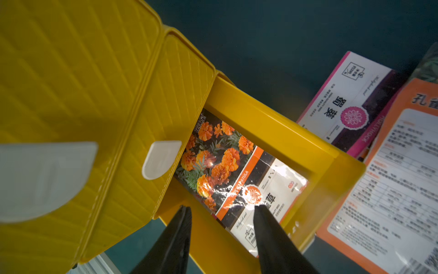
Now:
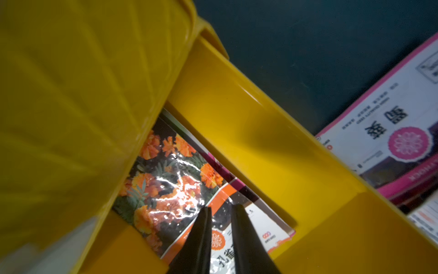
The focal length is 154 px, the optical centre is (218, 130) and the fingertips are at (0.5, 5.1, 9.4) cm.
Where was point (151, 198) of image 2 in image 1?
[207, 169]
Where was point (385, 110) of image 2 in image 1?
[333, 100]
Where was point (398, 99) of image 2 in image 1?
[338, 92]
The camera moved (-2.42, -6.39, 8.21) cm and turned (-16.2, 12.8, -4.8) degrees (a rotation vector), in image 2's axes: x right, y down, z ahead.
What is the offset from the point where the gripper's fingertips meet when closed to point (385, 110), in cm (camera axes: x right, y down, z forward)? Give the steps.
Same point in image 1: (333, 100)
Lens distortion: small
With the camera's turn undone = (333, 100) rotated by (16.2, -12.8, 4.8) degrees = (297, 67)
Parallax in x = 297 - 385 = -88 px
Pixels from centre = 297 - 218 = 79 px
Depth = (focal length × move right - pixels from centre × move ahead) / parallax = (154 × (-2.42) - 79 × 8.21) / (-88) = (-372.68 - 648.59) / (-88) = -1021.27 / (-88) = 11.6 cm
Right of the camera ≈ 12.7 cm
Down from the camera ≈ -1.3 cm
Offset = (right, down, depth) - fingertips = (12.7, -1.3, 11.6) - (0.5, 5.1, 9.4) = (12.2, -6.4, 2.2) cm
Would the fingertips close on that exact spot? no
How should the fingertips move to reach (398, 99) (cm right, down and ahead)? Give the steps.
Same point in image 1: (338, 92)
Lens distortion: small
With the camera's turn undone = (338, 92) rotated by (16.2, -12.8, 4.8) degrees = (303, 59)
Parallax in x = 303 - 398 = -95 px
Pixels from centre = 303 - 218 = 85 px
Depth = (focal length × move right - pixels from centre × move ahead) / parallax = (154 × (-2.42) - 85 × 8.21) / (-95) = (-372.68 - 697.85) / (-95) = -1070.53 / (-95) = 11.3 cm
Right of the camera ≈ 13.3 cm
Down from the camera ≈ -2.1 cm
Offset = (right, down, depth) - fingertips = (13.3, -2.1, 11.3) - (0.5, 5.1, 9.4) = (12.8, -7.2, 1.9) cm
Would the fingertips close on that exact spot? no
